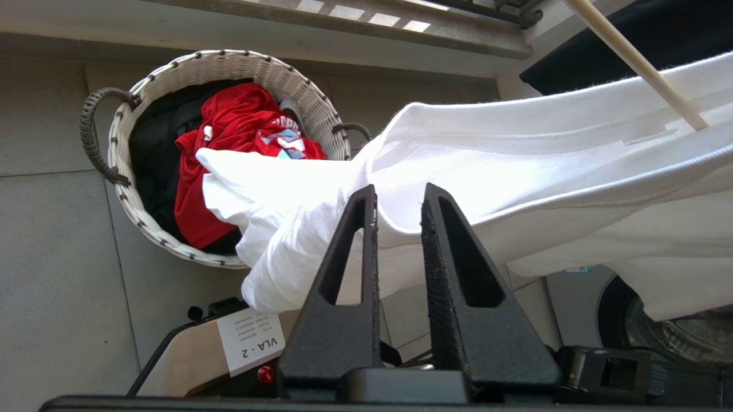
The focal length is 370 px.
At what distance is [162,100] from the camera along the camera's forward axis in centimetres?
61.4

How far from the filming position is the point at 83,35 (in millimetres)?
716

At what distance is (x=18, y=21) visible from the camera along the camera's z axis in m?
0.649

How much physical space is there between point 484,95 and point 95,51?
1.344 meters

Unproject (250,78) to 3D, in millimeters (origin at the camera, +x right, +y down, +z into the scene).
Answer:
(-216, -247, 692)

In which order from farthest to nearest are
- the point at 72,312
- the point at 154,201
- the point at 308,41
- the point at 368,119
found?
1. the point at 368,119
2. the point at 308,41
3. the point at 72,312
4. the point at 154,201

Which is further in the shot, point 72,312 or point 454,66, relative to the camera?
point 454,66

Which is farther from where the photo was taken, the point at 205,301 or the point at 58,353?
the point at 205,301

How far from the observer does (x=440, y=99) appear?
143.9cm

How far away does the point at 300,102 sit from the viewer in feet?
2.398

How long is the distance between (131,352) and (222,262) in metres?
0.365

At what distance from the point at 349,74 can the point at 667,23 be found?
81.6 cm

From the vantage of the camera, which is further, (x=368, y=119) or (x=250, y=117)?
(x=368, y=119)

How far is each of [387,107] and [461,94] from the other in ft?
1.320

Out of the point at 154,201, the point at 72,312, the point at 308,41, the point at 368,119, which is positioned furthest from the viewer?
the point at 368,119

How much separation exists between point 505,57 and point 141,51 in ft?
3.744

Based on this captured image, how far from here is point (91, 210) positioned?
0.759 m

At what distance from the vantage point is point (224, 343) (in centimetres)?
59.8

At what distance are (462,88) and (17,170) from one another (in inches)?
54.89

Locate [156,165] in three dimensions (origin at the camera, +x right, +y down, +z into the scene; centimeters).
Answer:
(-33.4, -7.3, 58.8)

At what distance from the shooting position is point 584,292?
1.407 m

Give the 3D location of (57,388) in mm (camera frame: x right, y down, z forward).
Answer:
(-562, 323, 671)

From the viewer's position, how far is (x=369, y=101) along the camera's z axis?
1243 mm
